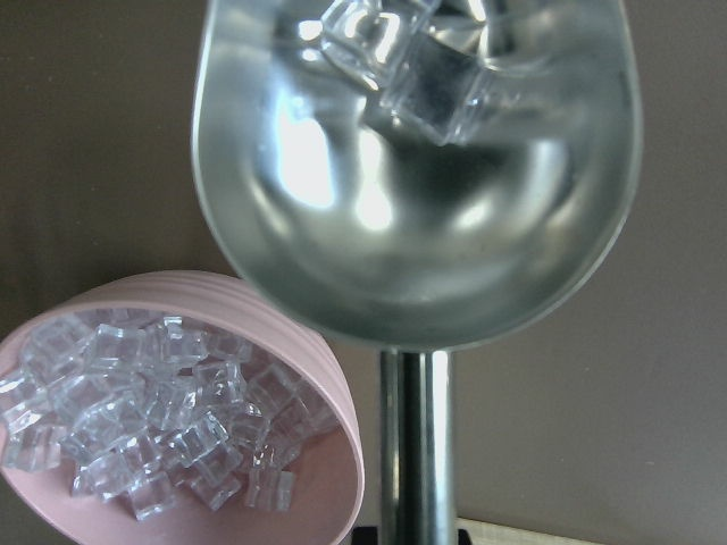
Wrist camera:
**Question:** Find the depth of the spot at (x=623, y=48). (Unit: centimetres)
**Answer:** 24.4 centimetres.

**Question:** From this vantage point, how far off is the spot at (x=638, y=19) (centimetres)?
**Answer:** 24.3 centimetres.

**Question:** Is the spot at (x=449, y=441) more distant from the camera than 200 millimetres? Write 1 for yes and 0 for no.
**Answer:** 0

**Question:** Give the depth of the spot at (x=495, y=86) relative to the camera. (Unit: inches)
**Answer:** 6.3 inches.

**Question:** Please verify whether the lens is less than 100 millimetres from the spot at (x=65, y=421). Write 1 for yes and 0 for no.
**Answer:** 0

